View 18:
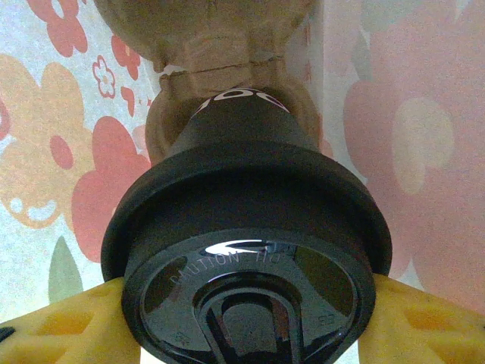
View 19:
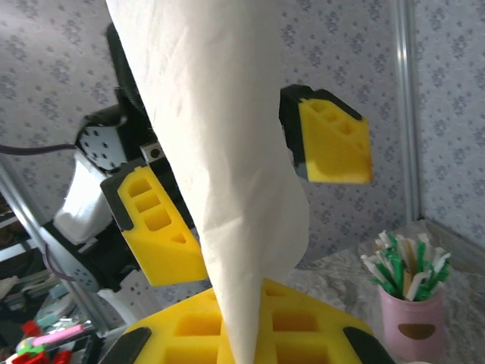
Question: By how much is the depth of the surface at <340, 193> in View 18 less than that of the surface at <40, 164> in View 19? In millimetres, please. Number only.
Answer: 616

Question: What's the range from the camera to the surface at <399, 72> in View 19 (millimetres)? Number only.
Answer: 789

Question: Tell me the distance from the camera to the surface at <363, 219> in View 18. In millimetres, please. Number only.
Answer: 80

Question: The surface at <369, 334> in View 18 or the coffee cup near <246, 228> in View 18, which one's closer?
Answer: coffee cup near <246, 228> in View 18

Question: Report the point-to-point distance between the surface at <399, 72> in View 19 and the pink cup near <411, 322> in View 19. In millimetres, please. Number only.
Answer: 619

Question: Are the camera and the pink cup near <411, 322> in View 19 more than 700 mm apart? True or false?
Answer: False.

